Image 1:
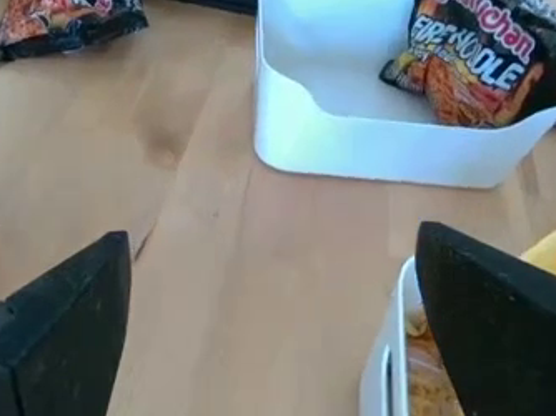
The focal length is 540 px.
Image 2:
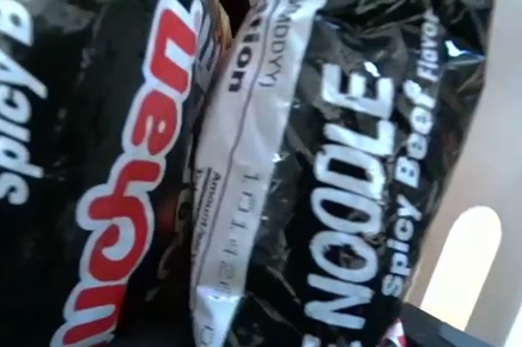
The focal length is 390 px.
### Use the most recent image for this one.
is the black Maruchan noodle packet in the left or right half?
right

